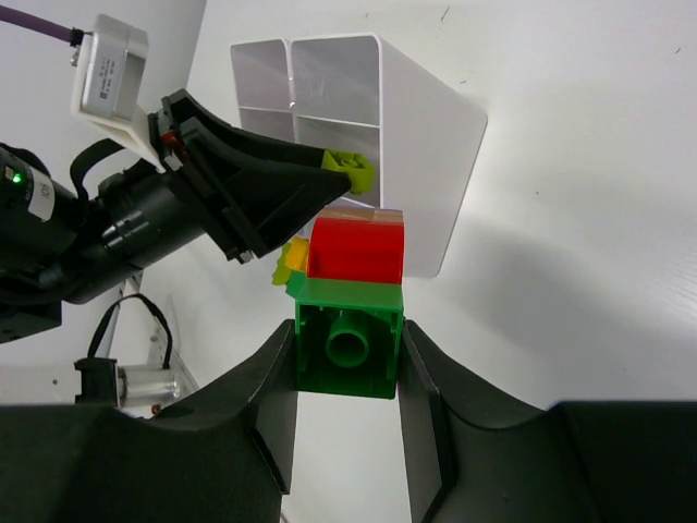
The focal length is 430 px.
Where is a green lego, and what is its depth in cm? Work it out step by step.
Pixel: (350, 321)
Endpoints: (336, 394), (347, 281)
Size in pixels = sqrt((347 - 336)^2 + (394 - 281)^2) = 114 px
Actual size: about 3.6 cm
Distance = focal length * actual size / size in pixels = 430 * 3.6 / 114 = 13.6 cm
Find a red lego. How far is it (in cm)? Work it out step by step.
Pixel: (356, 244)
Endpoints: (310, 241), (403, 248)
Size in pixels = sqrt((403 - 310)^2 + (248 - 241)^2) = 93 px
Actual size: about 3.1 cm
Distance = focal length * actual size / size in pixels = 430 * 3.1 / 93 = 14.3 cm
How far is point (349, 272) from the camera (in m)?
0.14
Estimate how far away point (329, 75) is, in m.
0.33
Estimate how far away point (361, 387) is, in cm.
13.4
